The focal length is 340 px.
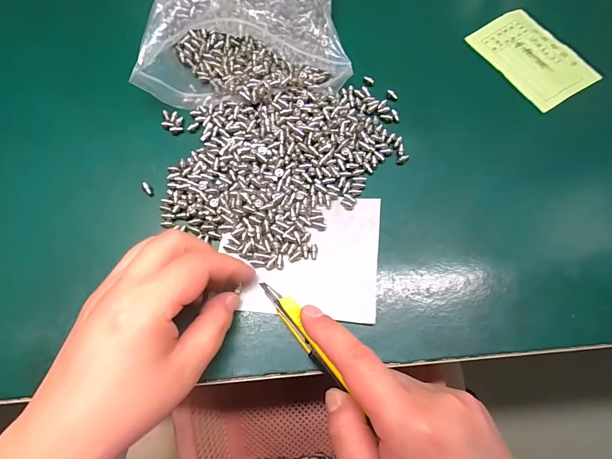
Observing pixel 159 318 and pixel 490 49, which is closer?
pixel 159 318

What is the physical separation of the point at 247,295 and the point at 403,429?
0.397 feet

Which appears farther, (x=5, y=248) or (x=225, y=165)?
(x=5, y=248)

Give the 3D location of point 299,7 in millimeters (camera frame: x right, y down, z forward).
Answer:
(-5, -193, 299)

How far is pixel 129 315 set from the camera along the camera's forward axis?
15.9cm

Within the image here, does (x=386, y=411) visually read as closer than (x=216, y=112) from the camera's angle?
Yes

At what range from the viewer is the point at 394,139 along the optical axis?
26.2cm

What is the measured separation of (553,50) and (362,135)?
192 millimetres

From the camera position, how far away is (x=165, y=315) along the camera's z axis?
16.5 centimetres

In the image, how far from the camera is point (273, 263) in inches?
8.97

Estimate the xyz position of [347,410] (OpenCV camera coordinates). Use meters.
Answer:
(0.022, 0.096, 0.175)

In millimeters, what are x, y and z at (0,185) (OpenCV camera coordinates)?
(-638, -91, 722)

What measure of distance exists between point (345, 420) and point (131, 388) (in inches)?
4.16

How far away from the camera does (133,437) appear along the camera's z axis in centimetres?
16.0

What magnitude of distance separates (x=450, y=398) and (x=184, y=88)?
28.8 centimetres

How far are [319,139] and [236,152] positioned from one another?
0.210 ft

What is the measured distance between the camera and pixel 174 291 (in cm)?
16.9

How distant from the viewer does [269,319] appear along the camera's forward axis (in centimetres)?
21.9

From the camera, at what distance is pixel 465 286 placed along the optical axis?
0.22m

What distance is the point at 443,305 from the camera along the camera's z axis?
217mm

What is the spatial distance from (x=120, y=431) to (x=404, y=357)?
0.515ft

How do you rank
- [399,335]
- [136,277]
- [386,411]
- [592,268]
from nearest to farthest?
[386,411] < [136,277] < [399,335] < [592,268]

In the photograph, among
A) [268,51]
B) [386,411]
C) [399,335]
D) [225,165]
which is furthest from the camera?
[268,51]
